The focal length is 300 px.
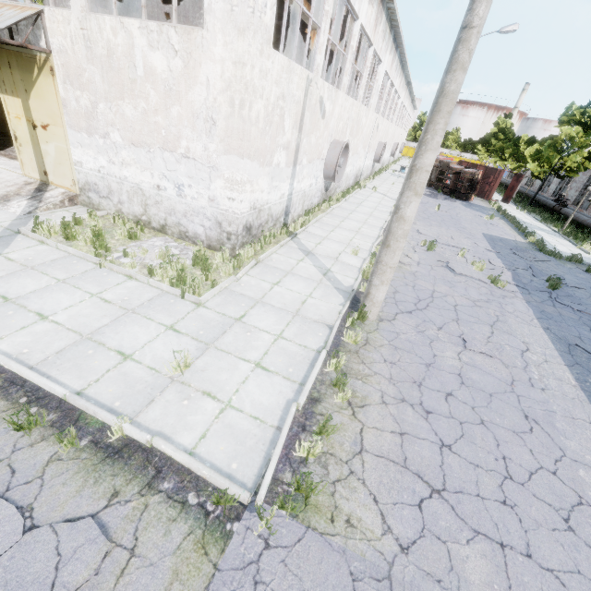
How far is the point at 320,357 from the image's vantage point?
5816mm

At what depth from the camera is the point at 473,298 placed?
9.77 m

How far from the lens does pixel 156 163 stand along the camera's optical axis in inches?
347

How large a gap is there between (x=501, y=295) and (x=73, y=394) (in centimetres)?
1227

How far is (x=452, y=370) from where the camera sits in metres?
6.41

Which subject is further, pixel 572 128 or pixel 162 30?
pixel 572 128

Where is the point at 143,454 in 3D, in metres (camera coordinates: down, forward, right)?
(2.08, 3.85, -1.98)

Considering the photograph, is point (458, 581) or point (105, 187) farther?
point (105, 187)

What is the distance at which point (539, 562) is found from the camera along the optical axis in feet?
11.8

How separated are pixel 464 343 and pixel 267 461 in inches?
227

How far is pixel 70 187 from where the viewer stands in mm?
10516

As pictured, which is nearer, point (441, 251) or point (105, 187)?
point (105, 187)

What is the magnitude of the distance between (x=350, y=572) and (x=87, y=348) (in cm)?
512

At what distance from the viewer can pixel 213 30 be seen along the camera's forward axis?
6727 millimetres

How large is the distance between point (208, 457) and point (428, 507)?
3.00m

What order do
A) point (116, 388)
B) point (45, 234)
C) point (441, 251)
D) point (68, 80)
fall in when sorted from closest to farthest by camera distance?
point (116, 388), point (45, 234), point (68, 80), point (441, 251)

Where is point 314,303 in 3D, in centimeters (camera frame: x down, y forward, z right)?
(21, 774, 50)

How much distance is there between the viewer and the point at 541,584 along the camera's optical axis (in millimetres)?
3408

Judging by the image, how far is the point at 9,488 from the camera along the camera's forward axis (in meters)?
3.30

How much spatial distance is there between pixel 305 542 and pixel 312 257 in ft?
26.9

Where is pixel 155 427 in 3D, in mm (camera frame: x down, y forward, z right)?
(1868, 4195, -1986)

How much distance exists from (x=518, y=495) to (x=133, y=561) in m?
5.02

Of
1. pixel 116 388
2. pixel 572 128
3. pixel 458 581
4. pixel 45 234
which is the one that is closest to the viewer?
pixel 458 581
